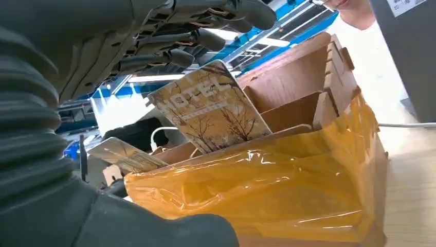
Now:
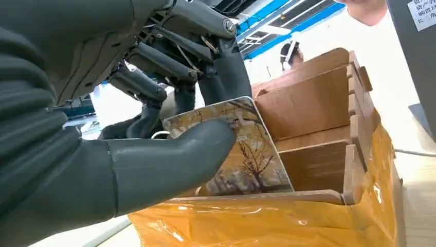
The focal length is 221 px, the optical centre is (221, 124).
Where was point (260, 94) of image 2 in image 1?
[252, 80]
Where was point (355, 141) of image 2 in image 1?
[327, 90]
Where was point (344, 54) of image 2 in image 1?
[326, 37]
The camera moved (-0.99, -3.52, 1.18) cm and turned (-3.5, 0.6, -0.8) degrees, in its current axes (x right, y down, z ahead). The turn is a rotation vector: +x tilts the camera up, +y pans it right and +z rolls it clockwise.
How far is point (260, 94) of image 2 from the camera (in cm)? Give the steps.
In image 1: (252, 80)
Lens distortion: small
Without the rotation = (252, 80) rotated by (3.5, -0.6, 0.8) degrees = (251, 66)
Parallax in y = 66 − 94 = -28 px
Pixels from centre = 66 − 124 = -58 px
Depth = (focal length × move down − pixels from centre × move ahead) ÷ parallax = (221 × (-3.52) − (-58) × 1.18) ÷ (-28) = (-777.92 − (-68.44)) ÷ (-28) = -709.48 ÷ (-28) = 25.3 cm
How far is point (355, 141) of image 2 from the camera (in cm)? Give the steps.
In image 1: (327, 90)
Lens distortion: small
Without the rotation = (327, 90) rotated by (3.5, -0.6, 0.8) degrees = (326, 78)
Parallax in y = 78 − 141 = -63 px
Pixels from centre = 78 − 124 = -46 px
Depth = (focal length × move down − pixels from centre × move ahead) ÷ parallax = (221 × (-3.52) − (-46) × 1.18) ÷ (-63) = (-777.92 − (-54.28)) ÷ (-63) = -723.64 ÷ (-63) = 11.5 cm
